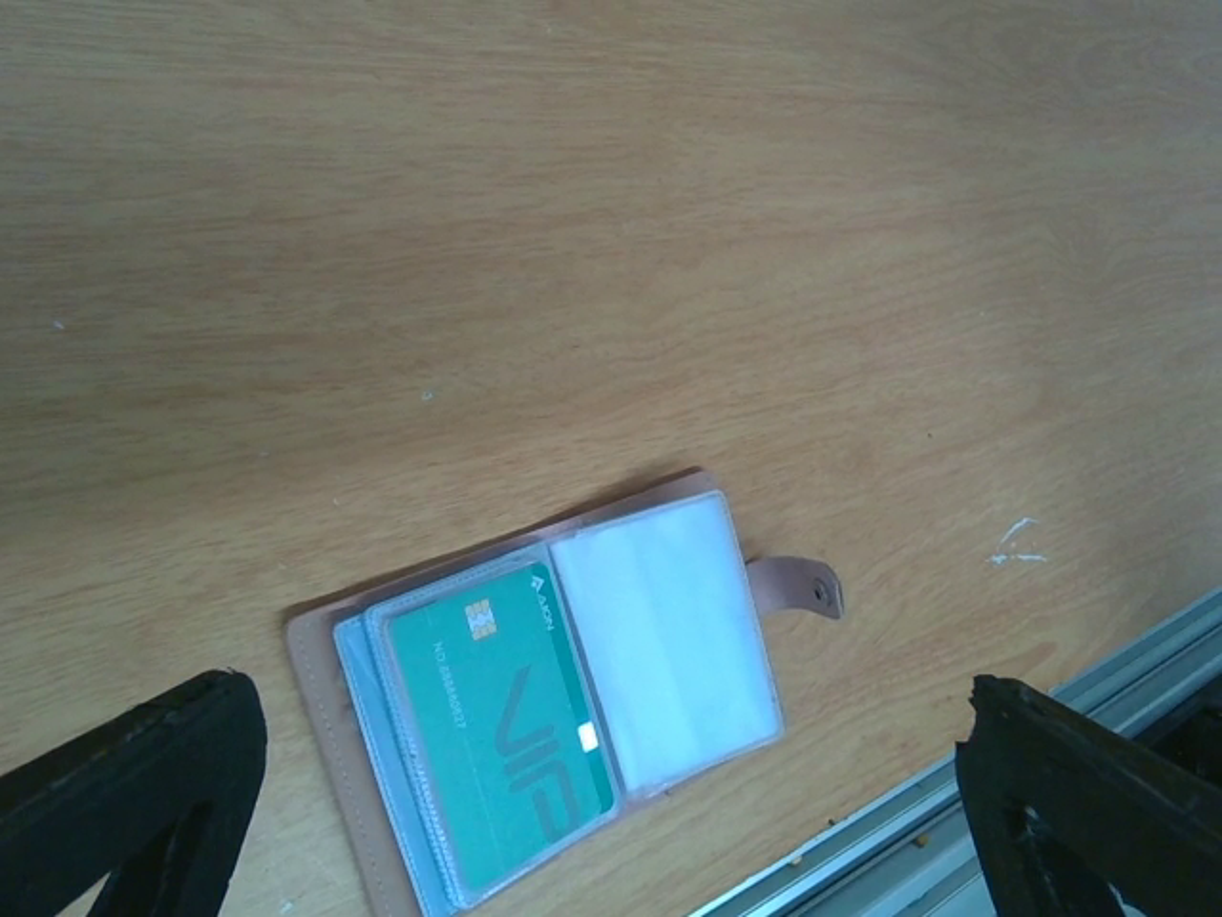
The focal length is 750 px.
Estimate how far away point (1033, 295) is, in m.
0.401
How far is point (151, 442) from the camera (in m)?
0.204
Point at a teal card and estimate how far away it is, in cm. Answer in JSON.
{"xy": [510, 744], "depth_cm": 23.0}
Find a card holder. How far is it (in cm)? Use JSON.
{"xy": [646, 686], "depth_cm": 25.6}
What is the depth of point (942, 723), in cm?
33.7
